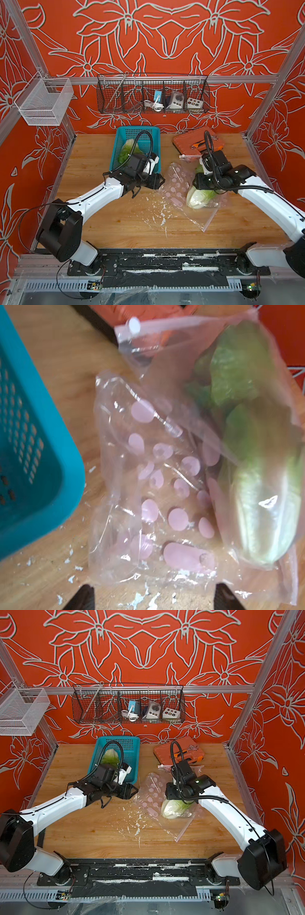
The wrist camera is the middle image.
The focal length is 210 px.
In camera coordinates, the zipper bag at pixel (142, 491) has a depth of 0.26 metres.
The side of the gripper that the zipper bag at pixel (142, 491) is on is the left.
